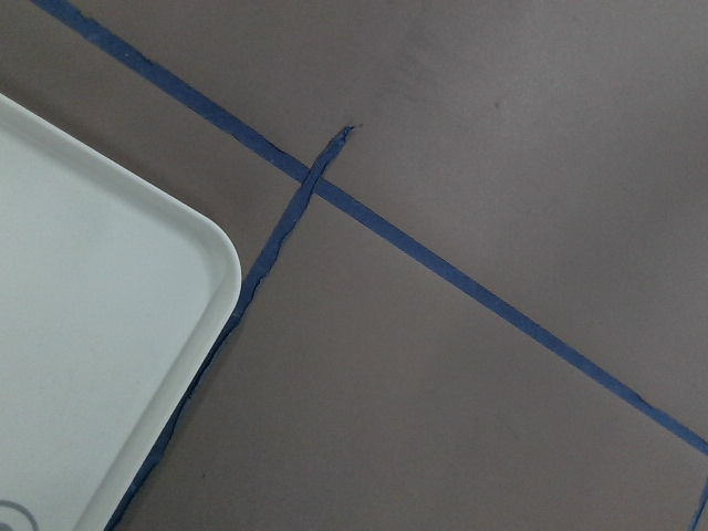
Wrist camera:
depth to the point at [530, 96] (centimeters) = 34
depth separation the point at [93, 129] to the point at [470, 190] (centimeters) = 8
which nearer the point at [578, 378] or the point at [153, 387] = point at [153, 387]
the point at [93, 248] depth from viewpoint (centimeters) = 24
the point at [268, 383] distance to camera (centimeters) = 28
the point at [578, 378]–the point at [470, 190] distance (centimeters) = 15
est. distance the point at [530, 96] to the point at [153, 387] (centimeters) = 29
